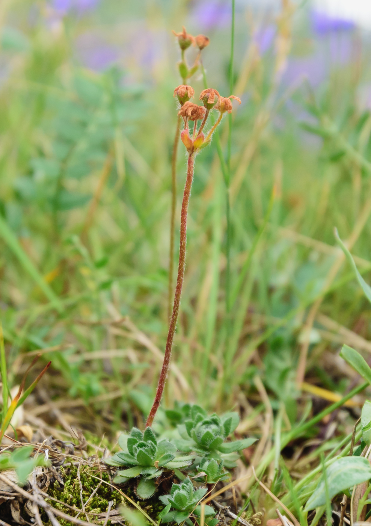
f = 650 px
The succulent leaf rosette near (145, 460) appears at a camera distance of 14 centimeters.
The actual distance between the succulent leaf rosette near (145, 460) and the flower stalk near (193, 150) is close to 7 centimeters.
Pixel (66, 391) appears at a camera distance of 21 centimeters.
